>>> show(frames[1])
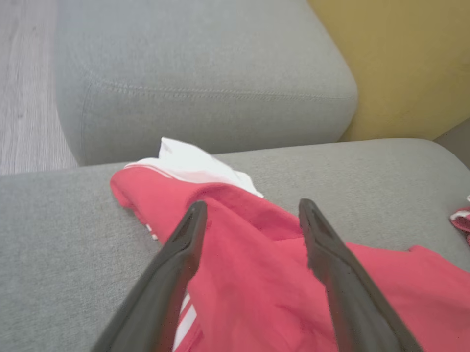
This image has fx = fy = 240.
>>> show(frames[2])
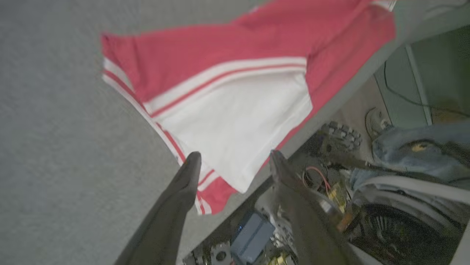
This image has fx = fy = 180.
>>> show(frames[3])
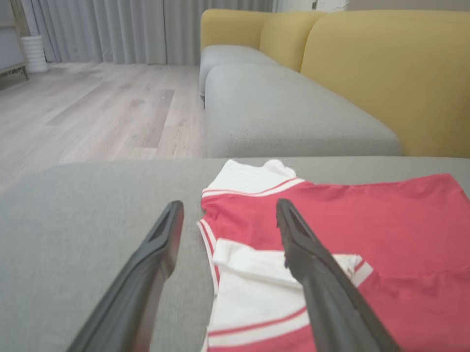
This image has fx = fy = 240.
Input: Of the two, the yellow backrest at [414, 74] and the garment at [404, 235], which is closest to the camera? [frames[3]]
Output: the garment
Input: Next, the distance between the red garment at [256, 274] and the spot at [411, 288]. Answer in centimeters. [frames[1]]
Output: 14.5 cm
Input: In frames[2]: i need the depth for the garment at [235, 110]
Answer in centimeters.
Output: 17.6 cm
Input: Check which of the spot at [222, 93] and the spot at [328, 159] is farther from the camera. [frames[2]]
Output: the spot at [328, 159]
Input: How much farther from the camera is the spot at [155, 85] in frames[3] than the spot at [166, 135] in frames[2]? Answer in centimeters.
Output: 226.6 cm
